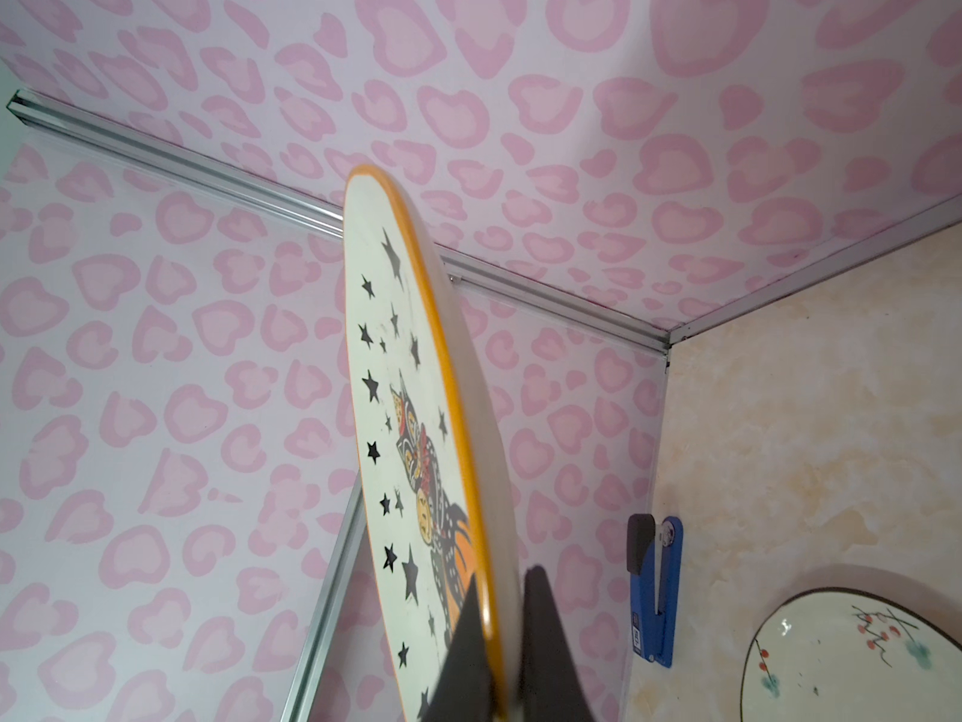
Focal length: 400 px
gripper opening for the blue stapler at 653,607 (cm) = 5.7
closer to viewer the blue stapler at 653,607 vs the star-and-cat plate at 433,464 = star-and-cat plate
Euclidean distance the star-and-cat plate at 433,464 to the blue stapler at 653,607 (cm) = 44.8
